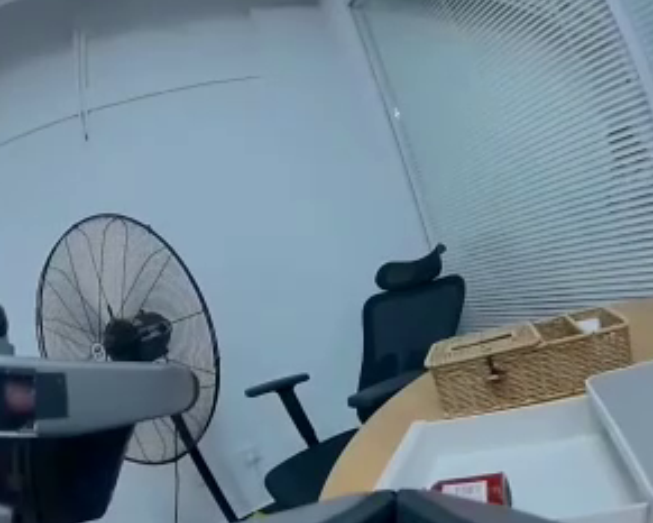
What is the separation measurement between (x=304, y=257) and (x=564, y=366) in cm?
120.9

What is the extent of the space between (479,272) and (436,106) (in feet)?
2.229

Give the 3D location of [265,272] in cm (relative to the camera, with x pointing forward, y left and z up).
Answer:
(146.1, 25.6, -4.5)

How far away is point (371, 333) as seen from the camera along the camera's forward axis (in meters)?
1.340

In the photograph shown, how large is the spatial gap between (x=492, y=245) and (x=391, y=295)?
0.438m

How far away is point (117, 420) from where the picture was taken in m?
0.117

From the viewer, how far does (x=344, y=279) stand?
1508mm

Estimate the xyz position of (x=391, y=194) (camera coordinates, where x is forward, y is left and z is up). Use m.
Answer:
(1.603, -0.302, 0.326)

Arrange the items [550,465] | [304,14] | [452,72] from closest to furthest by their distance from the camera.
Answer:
1. [550,465]
2. [452,72]
3. [304,14]

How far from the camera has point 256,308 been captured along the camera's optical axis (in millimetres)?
1434

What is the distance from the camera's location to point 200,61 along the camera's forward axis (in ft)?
5.112

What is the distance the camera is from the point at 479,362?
0.422m

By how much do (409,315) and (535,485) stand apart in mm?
980

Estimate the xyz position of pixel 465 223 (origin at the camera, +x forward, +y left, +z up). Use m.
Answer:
(1.251, -0.534, 0.160)

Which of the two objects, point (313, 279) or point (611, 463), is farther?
point (313, 279)

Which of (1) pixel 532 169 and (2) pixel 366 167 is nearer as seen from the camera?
(1) pixel 532 169

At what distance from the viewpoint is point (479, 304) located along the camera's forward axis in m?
1.277

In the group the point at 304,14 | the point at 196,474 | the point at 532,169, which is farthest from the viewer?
the point at 304,14

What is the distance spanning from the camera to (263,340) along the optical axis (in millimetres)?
1420

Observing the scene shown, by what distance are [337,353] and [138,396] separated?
1.390 meters

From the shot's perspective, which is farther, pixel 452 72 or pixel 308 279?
pixel 308 279

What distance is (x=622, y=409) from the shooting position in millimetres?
193

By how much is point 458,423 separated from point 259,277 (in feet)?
3.960
